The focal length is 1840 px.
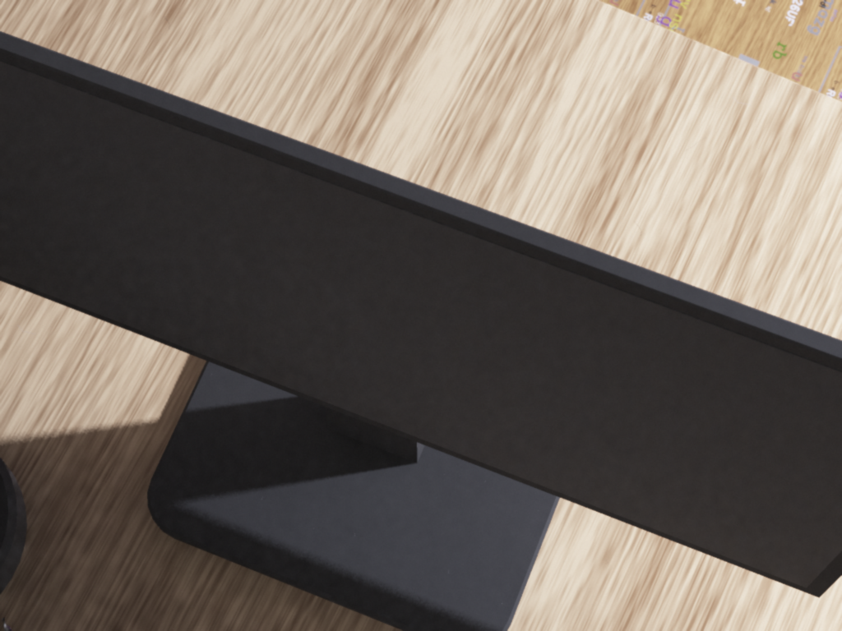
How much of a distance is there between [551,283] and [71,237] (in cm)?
28.5

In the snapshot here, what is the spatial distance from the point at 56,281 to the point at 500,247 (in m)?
0.354

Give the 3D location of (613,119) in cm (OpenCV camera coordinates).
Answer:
(11.9, -12.1, 113.6)

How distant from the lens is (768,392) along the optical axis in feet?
2.333

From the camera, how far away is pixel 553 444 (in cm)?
88.1

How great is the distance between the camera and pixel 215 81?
45.11 inches

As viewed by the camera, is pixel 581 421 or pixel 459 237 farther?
pixel 581 421

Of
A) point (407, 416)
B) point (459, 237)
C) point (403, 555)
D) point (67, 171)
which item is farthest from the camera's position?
point (403, 555)

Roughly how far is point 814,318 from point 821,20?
88.7 centimetres

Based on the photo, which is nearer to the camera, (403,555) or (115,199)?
(115,199)

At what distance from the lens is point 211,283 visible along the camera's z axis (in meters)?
0.861

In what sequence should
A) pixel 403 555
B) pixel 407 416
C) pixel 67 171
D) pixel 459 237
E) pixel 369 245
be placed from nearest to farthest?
pixel 459 237
pixel 369 245
pixel 67 171
pixel 407 416
pixel 403 555

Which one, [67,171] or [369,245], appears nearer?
[369,245]

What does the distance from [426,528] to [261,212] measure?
0.338 meters

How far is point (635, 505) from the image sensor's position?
0.921 metres

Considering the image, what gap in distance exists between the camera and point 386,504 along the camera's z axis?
1042 mm

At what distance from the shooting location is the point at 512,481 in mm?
1046

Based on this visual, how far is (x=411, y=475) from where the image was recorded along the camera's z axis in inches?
41.25

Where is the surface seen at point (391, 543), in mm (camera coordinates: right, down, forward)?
(-16, 128, 1034)

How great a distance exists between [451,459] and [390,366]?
19.3cm

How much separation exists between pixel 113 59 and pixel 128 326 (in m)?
0.236

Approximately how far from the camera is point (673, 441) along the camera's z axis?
2.653 feet

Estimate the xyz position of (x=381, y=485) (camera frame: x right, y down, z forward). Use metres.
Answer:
(-0.023, 0.097, 1.046)
